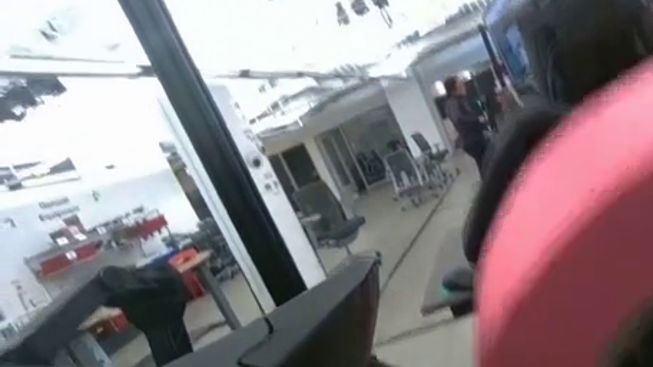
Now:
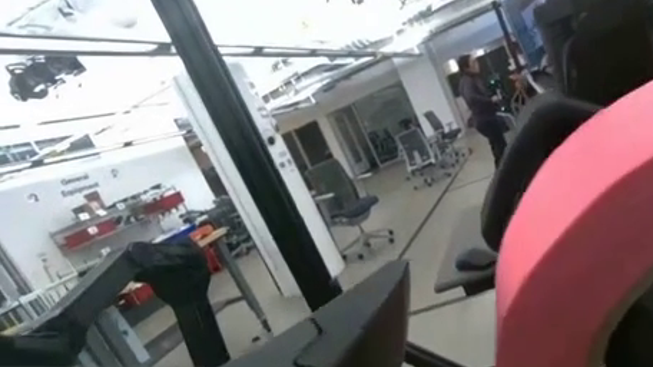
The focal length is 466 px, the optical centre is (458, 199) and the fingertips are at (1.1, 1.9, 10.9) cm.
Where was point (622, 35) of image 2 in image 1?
[608, 46]
